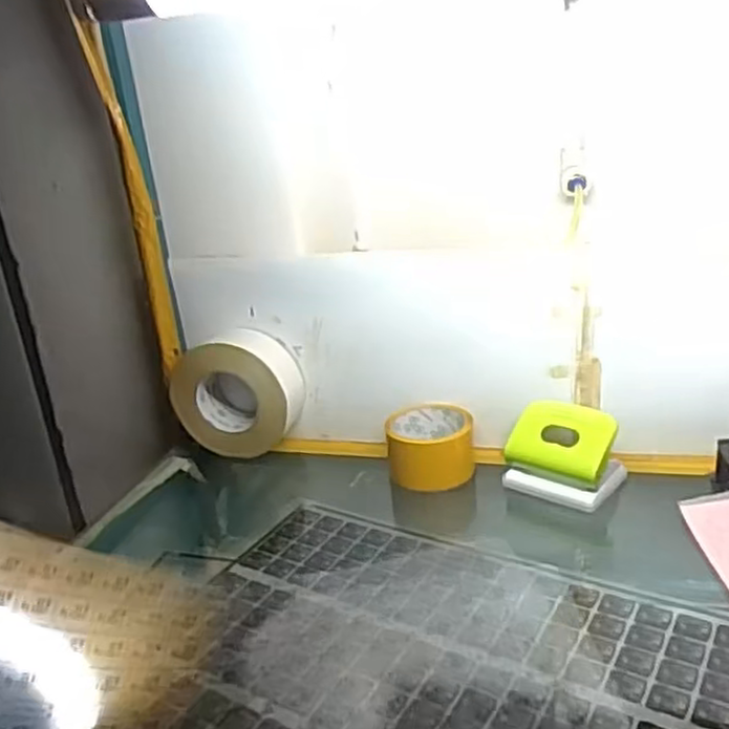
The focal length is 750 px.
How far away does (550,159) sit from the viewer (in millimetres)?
890

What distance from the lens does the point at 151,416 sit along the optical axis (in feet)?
3.598

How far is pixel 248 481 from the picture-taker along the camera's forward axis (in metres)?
1.029

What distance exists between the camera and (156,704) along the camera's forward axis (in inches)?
21.11

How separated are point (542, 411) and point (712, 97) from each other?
42.0cm

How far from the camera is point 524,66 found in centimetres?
90.7

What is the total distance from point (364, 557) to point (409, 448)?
0.143m

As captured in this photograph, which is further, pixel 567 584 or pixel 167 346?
pixel 167 346

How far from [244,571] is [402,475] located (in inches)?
8.11

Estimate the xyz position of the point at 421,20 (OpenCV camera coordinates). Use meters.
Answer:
(0.069, -0.420, 0.922)

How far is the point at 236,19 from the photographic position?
85.6cm

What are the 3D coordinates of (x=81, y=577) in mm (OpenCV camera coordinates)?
(-214, 161, 565)

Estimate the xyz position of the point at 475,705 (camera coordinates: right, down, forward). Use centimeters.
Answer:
(7.5, 23.1, 50.8)

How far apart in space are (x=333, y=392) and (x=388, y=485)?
0.130m

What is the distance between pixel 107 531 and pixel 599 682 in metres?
0.525

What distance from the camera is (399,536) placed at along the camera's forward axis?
27.84 inches

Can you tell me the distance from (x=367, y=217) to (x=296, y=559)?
0.401m

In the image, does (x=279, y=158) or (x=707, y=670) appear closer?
(x=707, y=670)

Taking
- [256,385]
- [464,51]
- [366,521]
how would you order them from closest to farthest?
1. [366,521]
2. [256,385]
3. [464,51]

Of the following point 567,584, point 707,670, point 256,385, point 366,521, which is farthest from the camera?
point 256,385

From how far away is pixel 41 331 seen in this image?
1.035 metres

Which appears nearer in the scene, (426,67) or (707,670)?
(707,670)

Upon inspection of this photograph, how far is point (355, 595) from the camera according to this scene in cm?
63.5
